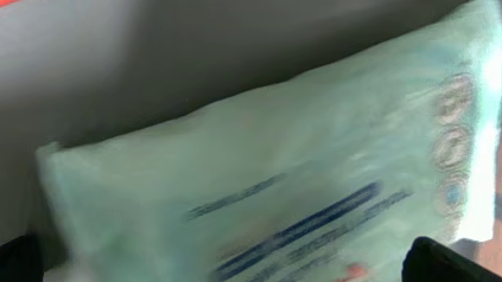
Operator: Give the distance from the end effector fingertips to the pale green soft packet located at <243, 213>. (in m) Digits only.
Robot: 0.014
